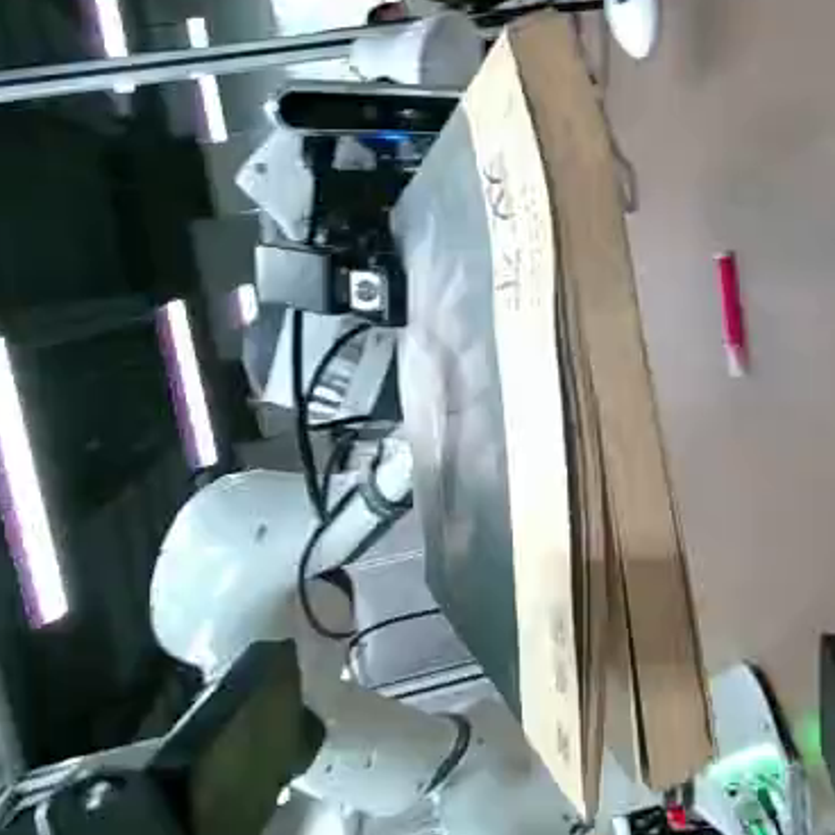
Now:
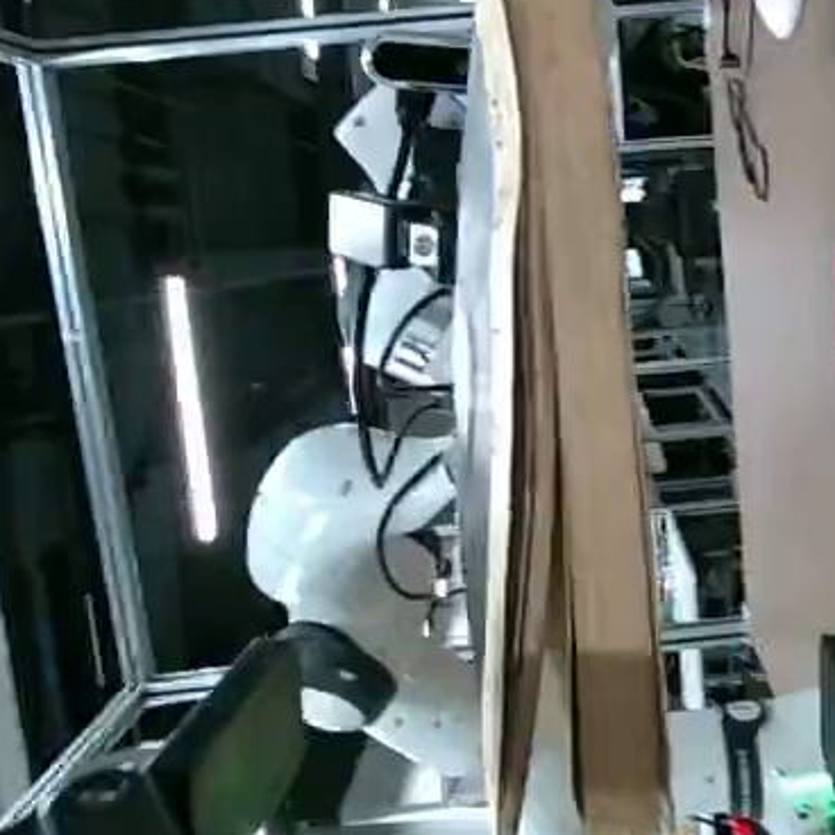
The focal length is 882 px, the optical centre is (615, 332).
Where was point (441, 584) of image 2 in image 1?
[359, 622]
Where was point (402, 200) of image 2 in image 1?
[323, 246]
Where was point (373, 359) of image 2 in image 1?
[294, 401]
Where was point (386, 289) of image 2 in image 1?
[310, 333]
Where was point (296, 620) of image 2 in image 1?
[217, 680]
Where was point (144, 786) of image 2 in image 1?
on the gripper
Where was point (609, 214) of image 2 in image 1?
moved
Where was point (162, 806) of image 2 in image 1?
on the gripper
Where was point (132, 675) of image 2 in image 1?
out of view
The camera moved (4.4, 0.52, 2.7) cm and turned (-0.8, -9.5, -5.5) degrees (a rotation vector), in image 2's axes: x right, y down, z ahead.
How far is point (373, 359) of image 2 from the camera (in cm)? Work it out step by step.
Match in image 1: (294, 401)
Lens distortion: small
With the camera's turn undone = (294, 401) rotated by (0.8, 9.5, 5.5) degrees = (447, 363)
Shift in x = 447 - 373 = 74 px
Pixels from centre = 447 - 615 = -168 px
Depth = (focal length · move right - pixels from centre · move ahead) / shift = (882 · 4.4 - (-168) · 2.7) / 74 = (3880.8 - (-453.6)) / 74 = 4334.4 / 74 = 58.6 cm
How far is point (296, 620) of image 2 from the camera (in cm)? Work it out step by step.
Match in image 1: (217, 680)
Lens distortion: small
With the camera's turn undone = (217, 680) rotated by (0.8, 9.5, 5.5) degrees = (355, 615)
Shift in x = 355 - 296 = 59 px
Pixels from centre = 355 - 615 = -260 px
Depth = (focal length · move right - pixels from centre · move ahead) / shift = (882 · 4.4 - (-260) · 2.7) / 59 = (3880.8 - (-702)) / 59 = 4582.8 / 59 = 77.7 cm
